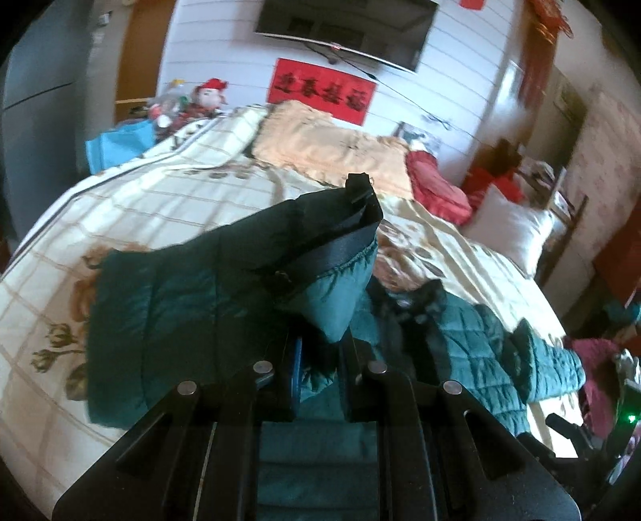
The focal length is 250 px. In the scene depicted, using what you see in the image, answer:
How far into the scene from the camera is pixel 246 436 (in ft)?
0.16

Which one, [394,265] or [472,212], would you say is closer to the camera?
[394,265]

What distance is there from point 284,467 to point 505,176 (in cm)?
140.8

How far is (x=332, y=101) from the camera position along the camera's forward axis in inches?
38.47

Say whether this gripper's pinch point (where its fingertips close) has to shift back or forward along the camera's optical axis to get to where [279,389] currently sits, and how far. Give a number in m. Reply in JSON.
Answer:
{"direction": "back", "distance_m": 0.062}

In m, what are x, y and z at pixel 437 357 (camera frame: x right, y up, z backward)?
(0.161, -0.127, -0.284)

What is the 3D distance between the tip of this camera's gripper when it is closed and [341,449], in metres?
0.14

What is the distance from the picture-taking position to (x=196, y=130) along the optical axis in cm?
71.8

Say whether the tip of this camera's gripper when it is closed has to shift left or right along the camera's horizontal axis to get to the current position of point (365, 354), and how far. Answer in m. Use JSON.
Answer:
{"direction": "right", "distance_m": 0.018}

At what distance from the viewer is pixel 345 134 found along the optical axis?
92.8cm

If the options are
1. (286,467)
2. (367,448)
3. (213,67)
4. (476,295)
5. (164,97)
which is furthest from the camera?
(213,67)

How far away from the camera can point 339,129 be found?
37.17 inches

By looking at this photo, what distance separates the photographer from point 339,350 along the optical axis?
0.09 metres

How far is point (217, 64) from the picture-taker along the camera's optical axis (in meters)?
0.82

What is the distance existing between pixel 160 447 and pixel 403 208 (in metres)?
0.91

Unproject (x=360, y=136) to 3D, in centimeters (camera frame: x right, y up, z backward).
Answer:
(19.4, 56.0, -98.9)

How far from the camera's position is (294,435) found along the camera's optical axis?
0.18 m

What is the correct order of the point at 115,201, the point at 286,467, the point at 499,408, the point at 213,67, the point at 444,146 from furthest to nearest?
the point at 444,146 > the point at 213,67 > the point at 115,201 > the point at 499,408 > the point at 286,467

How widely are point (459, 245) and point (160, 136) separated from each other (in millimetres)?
1095

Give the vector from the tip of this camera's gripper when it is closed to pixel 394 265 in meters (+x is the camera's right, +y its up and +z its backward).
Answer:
(0.152, 0.028, -0.339)

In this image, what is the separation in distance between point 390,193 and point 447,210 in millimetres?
253

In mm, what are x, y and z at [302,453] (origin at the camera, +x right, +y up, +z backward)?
(-13, -164, -166)

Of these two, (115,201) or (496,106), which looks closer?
(115,201)

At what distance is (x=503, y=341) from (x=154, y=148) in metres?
1.02

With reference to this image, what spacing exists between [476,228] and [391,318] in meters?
0.84

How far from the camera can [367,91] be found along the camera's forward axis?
36.90 inches

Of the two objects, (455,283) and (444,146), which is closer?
(455,283)
